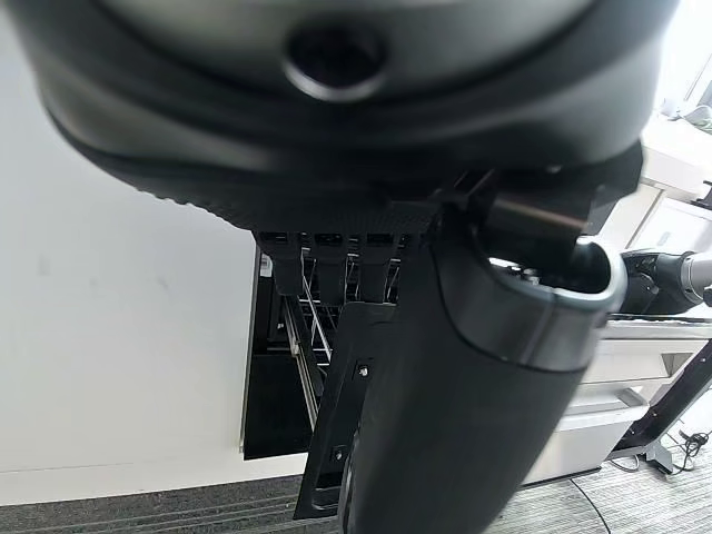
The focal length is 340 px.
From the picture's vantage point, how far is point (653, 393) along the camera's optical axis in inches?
19.40

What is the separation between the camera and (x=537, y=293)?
55 millimetres

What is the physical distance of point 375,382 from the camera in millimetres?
85

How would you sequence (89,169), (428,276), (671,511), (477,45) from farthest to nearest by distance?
(671,511), (89,169), (428,276), (477,45)

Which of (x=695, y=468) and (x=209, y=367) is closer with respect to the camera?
(x=209, y=367)

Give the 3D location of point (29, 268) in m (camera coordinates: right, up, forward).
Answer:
(-0.408, 0.015, 0.396)

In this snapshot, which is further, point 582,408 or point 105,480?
point 105,480

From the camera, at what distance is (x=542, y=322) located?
55 millimetres

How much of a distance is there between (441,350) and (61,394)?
668 millimetres

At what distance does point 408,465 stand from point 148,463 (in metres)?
0.778

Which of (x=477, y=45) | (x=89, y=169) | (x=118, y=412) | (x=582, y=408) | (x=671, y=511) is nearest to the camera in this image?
(x=477, y=45)

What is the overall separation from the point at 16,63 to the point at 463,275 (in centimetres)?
45.7

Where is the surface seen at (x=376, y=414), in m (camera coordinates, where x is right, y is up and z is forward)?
(0.001, -0.033, 0.082)

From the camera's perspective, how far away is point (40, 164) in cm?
34.3

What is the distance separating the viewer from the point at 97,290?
43.4cm

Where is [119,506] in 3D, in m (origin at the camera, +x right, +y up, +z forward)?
(-0.443, -0.395, 0.583)

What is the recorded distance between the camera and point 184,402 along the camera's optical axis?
58.0cm

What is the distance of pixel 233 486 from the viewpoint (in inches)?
25.67

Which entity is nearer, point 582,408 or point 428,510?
point 428,510

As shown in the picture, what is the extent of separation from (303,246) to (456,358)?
2.57 inches

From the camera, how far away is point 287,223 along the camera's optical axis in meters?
0.079

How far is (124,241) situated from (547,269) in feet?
1.589

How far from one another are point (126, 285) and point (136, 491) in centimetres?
43.3
